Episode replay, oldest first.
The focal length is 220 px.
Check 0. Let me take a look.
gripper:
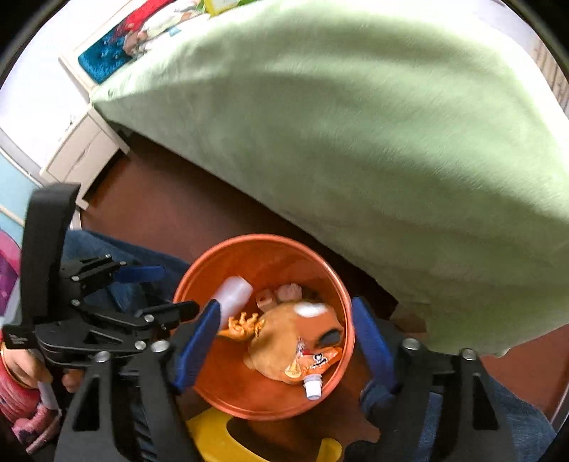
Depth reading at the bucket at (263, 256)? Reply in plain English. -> 31.9 centimeters, roughly.
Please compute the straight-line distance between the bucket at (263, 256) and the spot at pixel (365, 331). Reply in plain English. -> ~23.7 centimeters
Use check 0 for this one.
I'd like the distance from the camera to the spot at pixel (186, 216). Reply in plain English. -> Depth: 72.7 centimeters.
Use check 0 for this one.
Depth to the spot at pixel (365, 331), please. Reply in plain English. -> Approximately 9.5 centimeters.
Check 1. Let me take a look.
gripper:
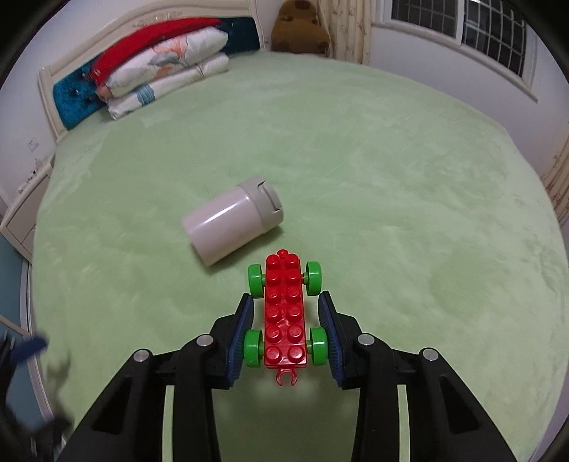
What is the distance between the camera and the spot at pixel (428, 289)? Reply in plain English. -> The spot at pixel (428, 289) sits about 15.7 centimeters away.
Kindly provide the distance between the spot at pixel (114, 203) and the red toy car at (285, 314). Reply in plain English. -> I get 29.6 centimeters.
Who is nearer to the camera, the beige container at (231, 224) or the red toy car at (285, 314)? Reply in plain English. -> Pretty sure it's the red toy car.
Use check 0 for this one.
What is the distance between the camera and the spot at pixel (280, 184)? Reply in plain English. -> The spot at pixel (280, 184) sits about 22.8 centimeters away.
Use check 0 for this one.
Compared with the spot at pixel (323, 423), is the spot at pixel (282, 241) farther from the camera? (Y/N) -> N
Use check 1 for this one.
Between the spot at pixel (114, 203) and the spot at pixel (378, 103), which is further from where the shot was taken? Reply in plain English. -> I'd go with the spot at pixel (378, 103).
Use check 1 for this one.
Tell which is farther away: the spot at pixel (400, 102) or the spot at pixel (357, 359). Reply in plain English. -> The spot at pixel (400, 102) is further away.
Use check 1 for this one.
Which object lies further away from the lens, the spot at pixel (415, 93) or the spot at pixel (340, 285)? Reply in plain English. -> That would be the spot at pixel (415, 93).
